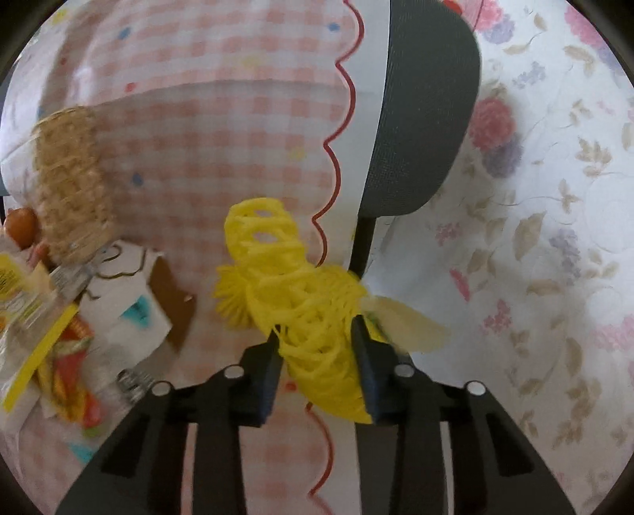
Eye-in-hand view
1. how far away is pixel (202,249) from the camera in this shot
A rough figure will do.
I'd say 0.24 metres.
2. how far away is pixel (184,218) from the camera in this shot
A rough figure will do.
I'd say 0.22 metres.
3. how far away is pixel (205,407) from the camera in this shot
A rough figure will do.
I'd say 0.06 metres.
